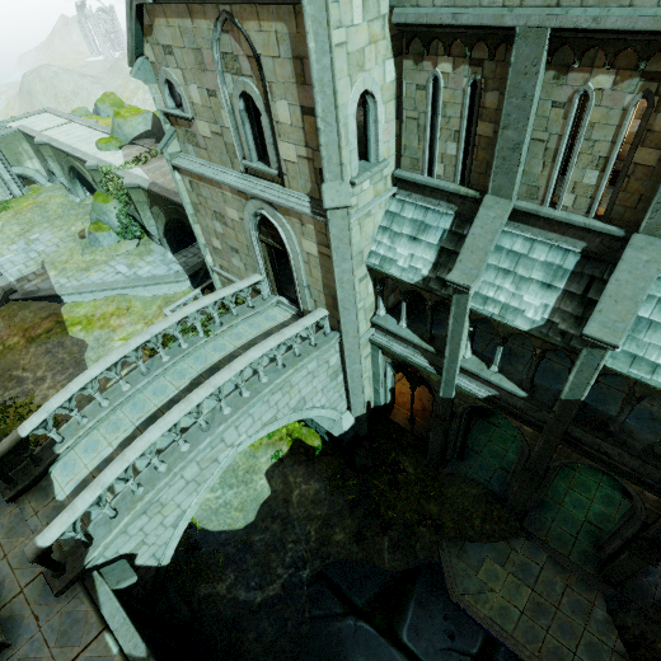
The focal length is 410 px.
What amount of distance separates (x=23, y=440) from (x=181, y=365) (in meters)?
4.21

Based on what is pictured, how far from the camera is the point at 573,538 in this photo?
14093 mm

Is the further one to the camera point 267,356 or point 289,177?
point 267,356

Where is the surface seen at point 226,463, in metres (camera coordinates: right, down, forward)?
(-2.94, 3.77, 11.78)

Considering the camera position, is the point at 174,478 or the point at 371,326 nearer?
the point at 174,478

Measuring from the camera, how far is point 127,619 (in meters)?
8.70

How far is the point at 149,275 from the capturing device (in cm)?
2586

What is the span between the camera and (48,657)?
8.38 m

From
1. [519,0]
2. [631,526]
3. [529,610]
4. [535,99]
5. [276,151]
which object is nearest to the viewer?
[519,0]

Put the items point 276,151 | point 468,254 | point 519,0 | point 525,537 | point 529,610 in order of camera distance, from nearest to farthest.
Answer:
point 519,0, point 468,254, point 276,151, point 529,610, point 525,537

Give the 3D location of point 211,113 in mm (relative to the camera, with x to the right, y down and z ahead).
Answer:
(-3358, -6153, 11449)

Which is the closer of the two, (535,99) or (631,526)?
(535,99)

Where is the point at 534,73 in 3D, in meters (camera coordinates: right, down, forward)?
(3.92, -4.94, 7.56)

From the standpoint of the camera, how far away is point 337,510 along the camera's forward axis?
52.2ft

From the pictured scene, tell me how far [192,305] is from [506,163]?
9515 mm

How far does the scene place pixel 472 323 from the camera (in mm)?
11297

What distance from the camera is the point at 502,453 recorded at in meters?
16.5

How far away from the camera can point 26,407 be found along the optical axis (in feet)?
68.1

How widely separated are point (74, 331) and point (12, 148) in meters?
22.3

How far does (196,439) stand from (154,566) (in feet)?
12.7

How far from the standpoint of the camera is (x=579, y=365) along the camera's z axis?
9.24 m

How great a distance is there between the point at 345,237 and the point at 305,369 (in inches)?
177

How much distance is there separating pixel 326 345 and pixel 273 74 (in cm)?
747
